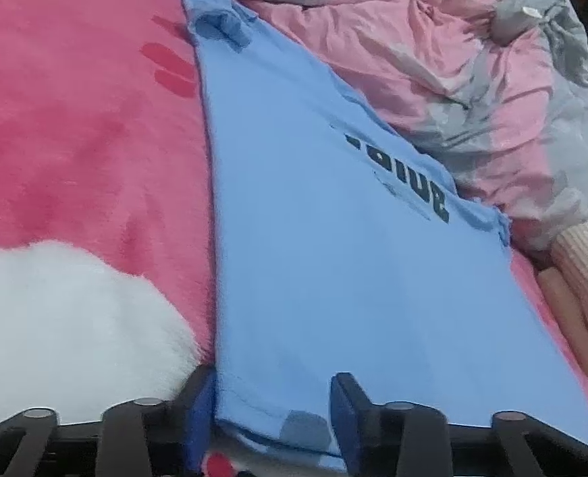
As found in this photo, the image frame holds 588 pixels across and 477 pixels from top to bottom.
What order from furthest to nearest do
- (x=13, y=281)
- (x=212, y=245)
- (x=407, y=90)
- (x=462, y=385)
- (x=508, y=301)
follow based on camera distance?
(x=407, y=90) > (x=508, y=301) > (x=462, y=385) > (x=212, y=245) > (x=13, y=281)

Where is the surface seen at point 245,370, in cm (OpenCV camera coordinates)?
(-1.6, 4.3, 16.0)

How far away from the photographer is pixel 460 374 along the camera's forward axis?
291 millimetres

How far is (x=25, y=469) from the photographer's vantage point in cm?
7.1

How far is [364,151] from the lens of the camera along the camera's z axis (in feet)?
1.638

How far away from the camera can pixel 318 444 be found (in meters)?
0.154

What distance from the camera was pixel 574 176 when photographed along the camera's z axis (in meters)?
0.820

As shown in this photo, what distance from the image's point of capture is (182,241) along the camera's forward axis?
7.61 inches

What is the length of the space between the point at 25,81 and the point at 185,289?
0.392ft

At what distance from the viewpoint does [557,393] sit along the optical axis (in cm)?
42.4

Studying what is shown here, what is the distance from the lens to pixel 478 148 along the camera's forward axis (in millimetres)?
702

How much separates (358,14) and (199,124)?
1.675 feet

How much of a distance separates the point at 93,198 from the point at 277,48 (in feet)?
1.428

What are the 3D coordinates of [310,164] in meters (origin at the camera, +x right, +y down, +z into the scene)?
(0.012, -0.053, 0.360)

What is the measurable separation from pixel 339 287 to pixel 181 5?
0.361m

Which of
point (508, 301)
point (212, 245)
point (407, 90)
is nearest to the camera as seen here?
point (212, 245)

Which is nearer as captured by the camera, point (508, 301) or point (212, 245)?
point (212, 245)

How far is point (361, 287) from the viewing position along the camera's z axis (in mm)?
277

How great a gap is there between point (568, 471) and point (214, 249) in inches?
6.18

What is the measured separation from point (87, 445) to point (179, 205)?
134 millimetres

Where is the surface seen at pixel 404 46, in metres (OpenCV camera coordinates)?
(0.165, -0.286, 0.705)

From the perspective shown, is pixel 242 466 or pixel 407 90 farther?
pixel 407 90

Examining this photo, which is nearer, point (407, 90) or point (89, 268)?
point (89, 268)
